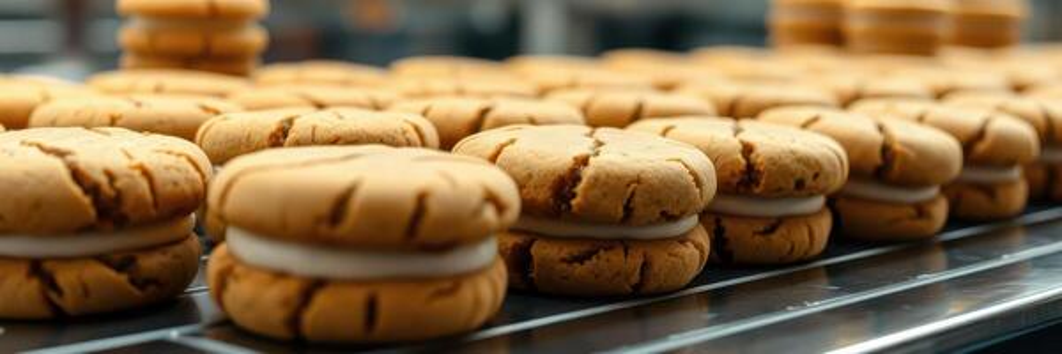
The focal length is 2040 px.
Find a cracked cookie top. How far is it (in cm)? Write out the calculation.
Location: (363, 199)
Edge pixels: (211, 192), (519, 202)
Apparent size = sqrt((519 - 211)^2 + (202 - 192)^2) = 308 px
Real size ≈ 6.0 cm
Distance from the camera = focal length * real size / apparent size = 2040 * 6.0 / 308 = 39.7 cm
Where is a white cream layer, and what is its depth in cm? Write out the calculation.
Location: (353, 259)
Edge pixels: (229, 248), (491, 262)
Apparent size = sqrt((491 - 229)^2 + (262 - 248)^2) = 262 px
Real size ≈ 5.2 cm
Distance from the camera = focal length * real size / apparent size = 2040 * 5.2 / 262 = 40.5 cm
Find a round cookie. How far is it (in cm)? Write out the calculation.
Location: (360, 245)
Edge pixels: (215, 252), (494, 241)
Apparent size = sqrt((494 - 215)^2 + (252 - 241)^2) = 279 px
Real size ≈ 5.5 cm
Distance from the camera = focal length * real size / apparent size = 2040 * 5.5 / 279 = 40.2 cm
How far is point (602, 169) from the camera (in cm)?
45.3
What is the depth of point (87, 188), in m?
0.419
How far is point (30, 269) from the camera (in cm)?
42.3
